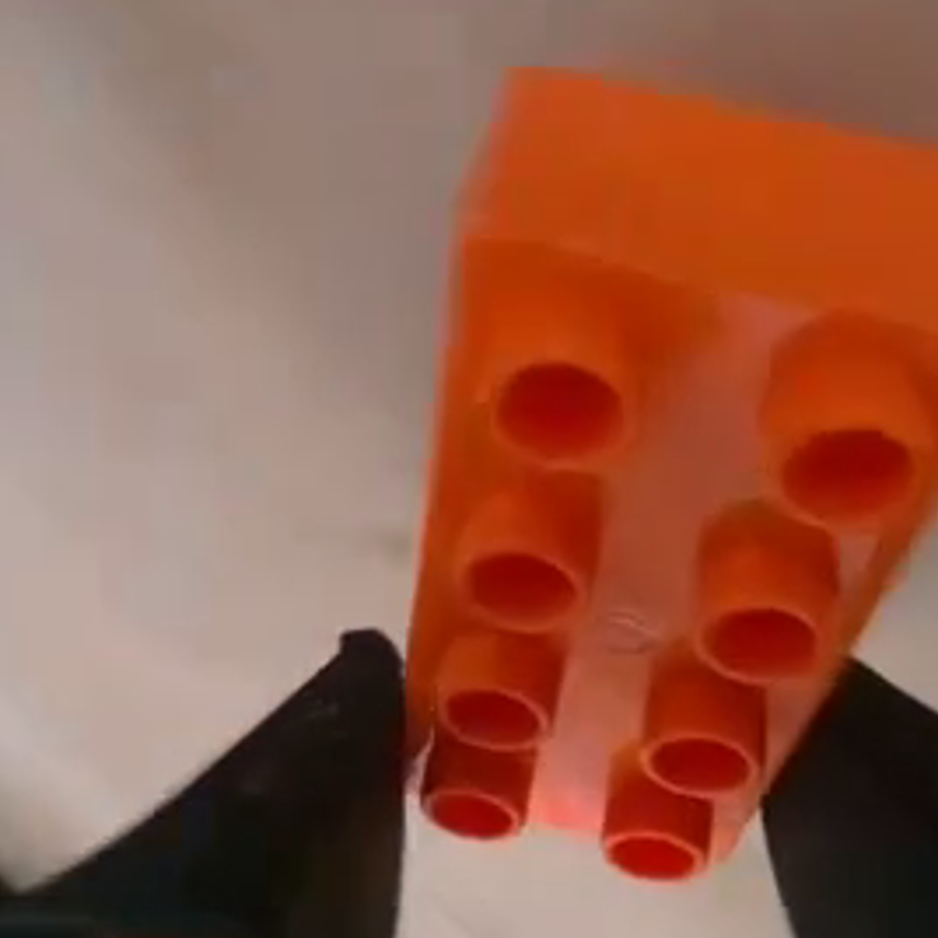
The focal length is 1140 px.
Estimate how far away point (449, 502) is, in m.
0.074
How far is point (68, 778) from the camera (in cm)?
22.0
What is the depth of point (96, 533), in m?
0.161
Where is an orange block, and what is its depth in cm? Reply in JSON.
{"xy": [736, 351], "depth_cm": 6.1}
